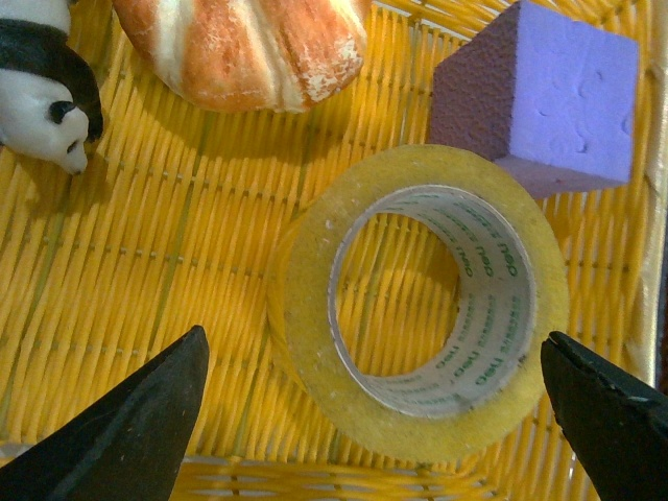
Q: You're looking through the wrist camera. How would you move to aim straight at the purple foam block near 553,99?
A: 73 mm to the right and 43 mm up, then it's aligned.
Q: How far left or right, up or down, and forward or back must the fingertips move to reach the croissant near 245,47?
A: 38 mm to the left, 61 mm up and 78 mm forward from the fingertips.
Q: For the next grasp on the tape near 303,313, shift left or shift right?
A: Left for the tape near 303,313.
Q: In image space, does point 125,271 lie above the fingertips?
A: Yes.
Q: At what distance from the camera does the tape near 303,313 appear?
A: 132 mm from the camera.
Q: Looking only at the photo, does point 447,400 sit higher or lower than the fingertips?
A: In the photo, point 447,400 appears lower than the fingertips.
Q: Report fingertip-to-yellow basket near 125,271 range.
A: My estimate: 112 mm.
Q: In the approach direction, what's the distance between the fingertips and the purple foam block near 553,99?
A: 83 mm in the pointing direction.
